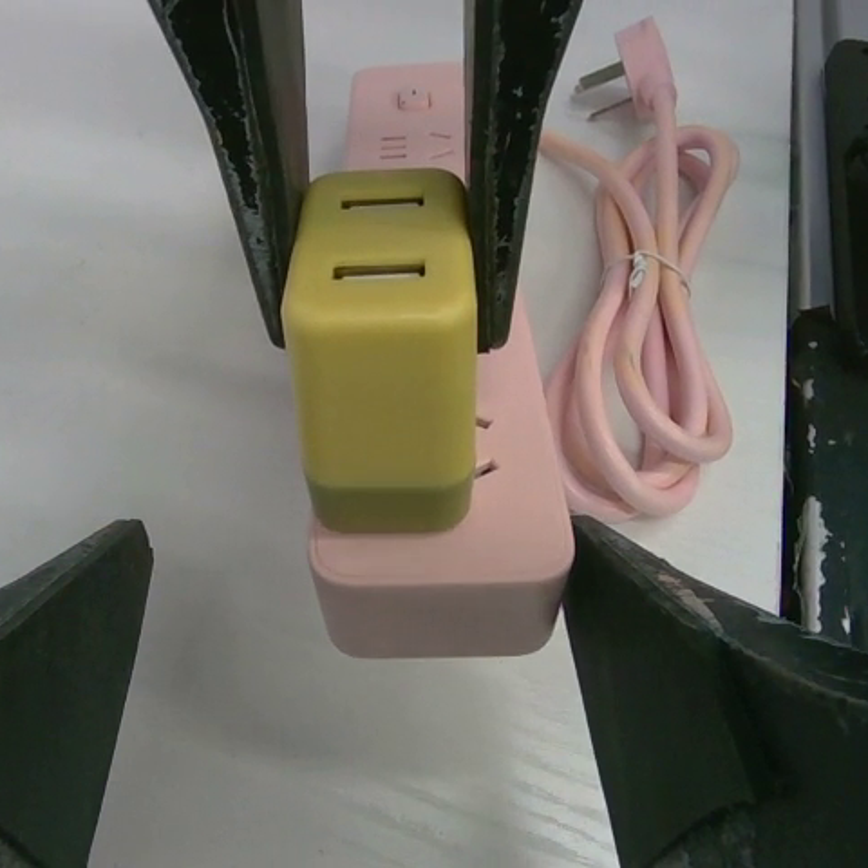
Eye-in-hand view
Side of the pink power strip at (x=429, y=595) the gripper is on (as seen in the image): left
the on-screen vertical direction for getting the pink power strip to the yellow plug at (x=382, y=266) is up
